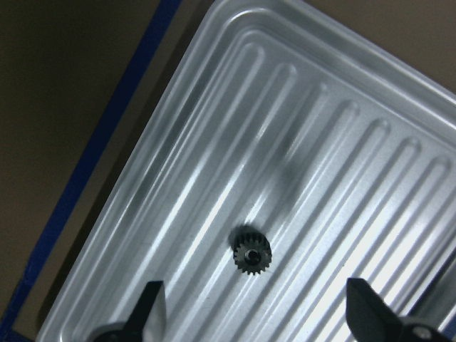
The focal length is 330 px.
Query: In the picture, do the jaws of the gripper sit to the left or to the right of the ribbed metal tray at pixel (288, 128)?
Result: left
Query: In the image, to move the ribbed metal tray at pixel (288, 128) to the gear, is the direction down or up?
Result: down
